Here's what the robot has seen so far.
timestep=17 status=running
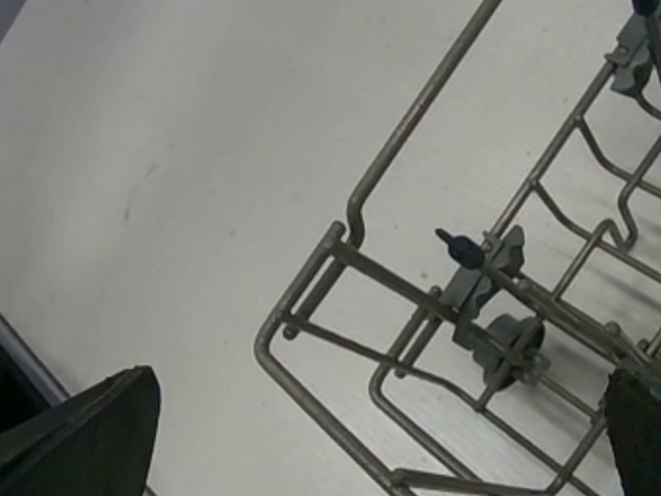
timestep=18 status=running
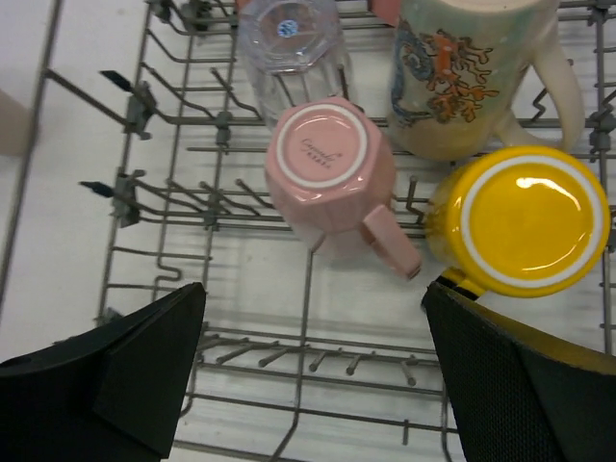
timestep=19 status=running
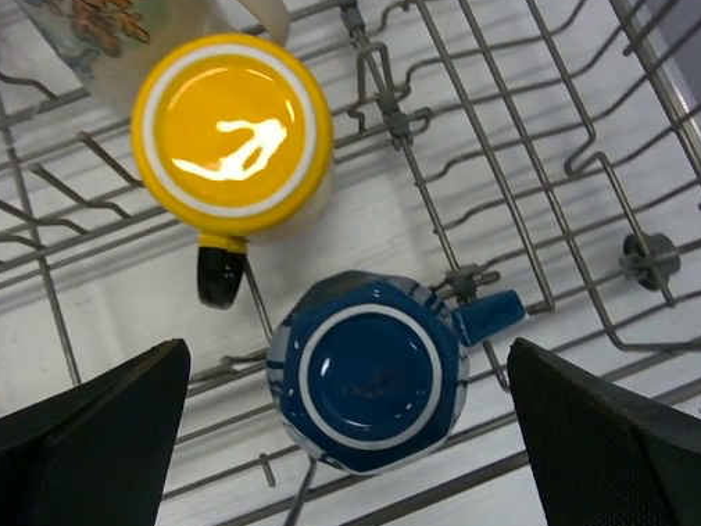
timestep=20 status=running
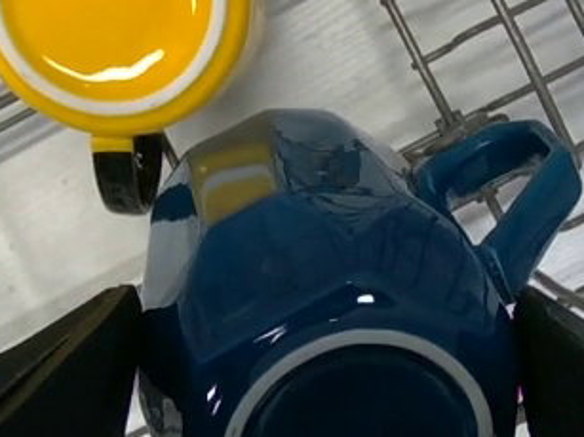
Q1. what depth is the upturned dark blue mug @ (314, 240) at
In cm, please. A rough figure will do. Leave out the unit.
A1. 13

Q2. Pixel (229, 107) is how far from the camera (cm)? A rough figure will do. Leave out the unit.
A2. 34

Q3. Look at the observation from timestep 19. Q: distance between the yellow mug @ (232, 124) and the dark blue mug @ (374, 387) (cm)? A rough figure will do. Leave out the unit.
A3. 12

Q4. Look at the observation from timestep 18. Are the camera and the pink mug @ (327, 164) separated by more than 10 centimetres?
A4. Yes.

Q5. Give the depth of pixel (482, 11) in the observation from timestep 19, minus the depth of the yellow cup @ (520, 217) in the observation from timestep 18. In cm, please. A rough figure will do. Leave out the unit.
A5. 17

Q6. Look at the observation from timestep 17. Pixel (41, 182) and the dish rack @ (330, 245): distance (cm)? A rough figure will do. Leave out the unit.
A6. 44

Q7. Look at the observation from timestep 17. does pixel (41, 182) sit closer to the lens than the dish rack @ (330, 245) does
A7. No.

